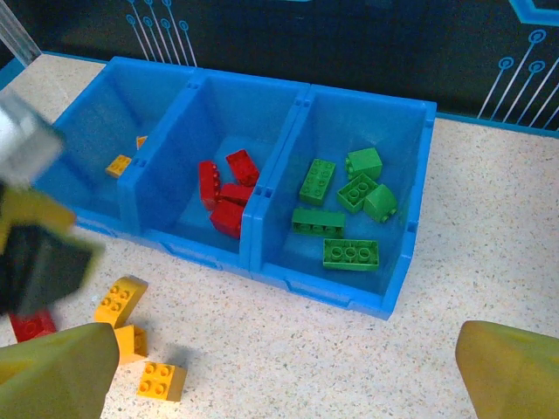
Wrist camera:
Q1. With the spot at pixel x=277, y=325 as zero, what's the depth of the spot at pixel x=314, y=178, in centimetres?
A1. 7.1

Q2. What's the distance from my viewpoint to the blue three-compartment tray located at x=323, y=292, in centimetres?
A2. 35.5

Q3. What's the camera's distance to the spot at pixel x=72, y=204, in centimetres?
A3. 48.2

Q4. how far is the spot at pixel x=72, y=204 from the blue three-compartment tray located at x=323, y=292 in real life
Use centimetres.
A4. 37.5

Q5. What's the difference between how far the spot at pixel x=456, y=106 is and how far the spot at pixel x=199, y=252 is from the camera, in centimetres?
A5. 15.3

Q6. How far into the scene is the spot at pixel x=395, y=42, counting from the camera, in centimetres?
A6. 48.7

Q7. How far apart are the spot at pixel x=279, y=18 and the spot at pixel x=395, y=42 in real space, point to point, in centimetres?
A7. 17.7

